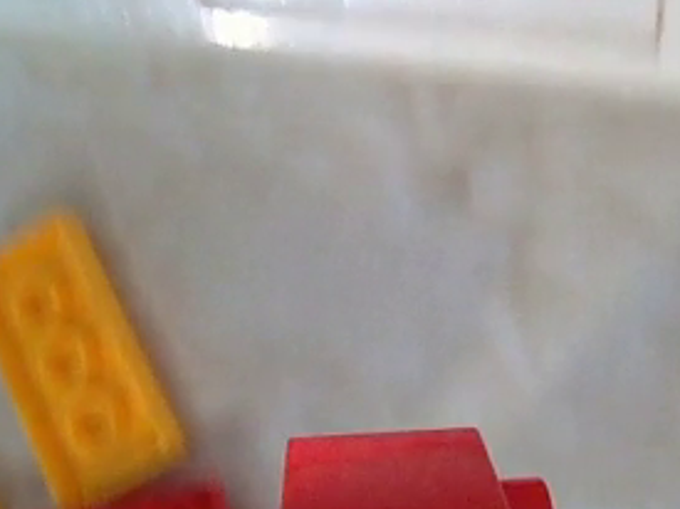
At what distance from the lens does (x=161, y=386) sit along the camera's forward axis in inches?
9.34

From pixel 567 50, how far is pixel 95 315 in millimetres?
123

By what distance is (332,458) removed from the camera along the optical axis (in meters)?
0.09

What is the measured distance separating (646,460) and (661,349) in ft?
0.08

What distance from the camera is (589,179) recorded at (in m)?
0.21

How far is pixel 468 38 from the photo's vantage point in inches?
7.25

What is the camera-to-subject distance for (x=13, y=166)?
0.837 ft

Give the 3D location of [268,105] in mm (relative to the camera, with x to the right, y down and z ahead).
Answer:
(-17, -36, 234)

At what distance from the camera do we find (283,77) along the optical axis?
233 millimetres

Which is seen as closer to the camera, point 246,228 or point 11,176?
point 246,228

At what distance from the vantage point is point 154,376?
0.24m

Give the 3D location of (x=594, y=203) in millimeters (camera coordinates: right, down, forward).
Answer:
(55, -11, 207)

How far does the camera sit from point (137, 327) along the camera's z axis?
0.789ft

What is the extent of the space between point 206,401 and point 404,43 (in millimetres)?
98

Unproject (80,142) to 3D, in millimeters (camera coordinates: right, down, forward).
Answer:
(-65, -28, 250)

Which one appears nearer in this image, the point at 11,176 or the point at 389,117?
the point at 389,117

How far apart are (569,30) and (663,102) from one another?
1.59 inches

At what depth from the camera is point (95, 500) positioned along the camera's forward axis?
22.9 cm
